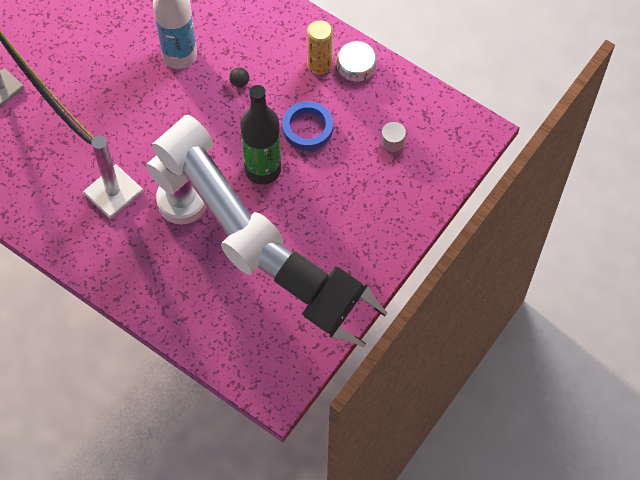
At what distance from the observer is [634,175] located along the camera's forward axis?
369.8 centimetres

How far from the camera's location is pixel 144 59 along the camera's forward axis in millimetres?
2938

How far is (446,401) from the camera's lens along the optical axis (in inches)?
130.57

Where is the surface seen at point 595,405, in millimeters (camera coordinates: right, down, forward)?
(690, 415, 3416)

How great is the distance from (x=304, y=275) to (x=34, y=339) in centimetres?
128.2

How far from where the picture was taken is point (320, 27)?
9.235 ft

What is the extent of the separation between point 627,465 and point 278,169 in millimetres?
1228

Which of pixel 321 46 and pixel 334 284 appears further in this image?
pixel 321 46

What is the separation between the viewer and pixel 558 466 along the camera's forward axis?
3348 millimetres

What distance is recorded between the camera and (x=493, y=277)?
2807mm

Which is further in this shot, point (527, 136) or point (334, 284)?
point (527, 136)

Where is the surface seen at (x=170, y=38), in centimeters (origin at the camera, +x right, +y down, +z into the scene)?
(-31.0, -41.7, 282.4)

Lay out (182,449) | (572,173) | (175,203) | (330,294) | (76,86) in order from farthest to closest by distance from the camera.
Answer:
(572,173)
(182,449)
(76,86)
(175,203)
(330,294)

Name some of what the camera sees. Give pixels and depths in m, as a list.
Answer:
- can (319, 47): 2.824 m
- ball (239, 77): 2.873 m

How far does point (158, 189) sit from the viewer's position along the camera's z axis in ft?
9.071

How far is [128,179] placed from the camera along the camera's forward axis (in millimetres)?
2795

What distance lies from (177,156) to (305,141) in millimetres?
419

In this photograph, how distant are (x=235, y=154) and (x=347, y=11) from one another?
47.86 inches
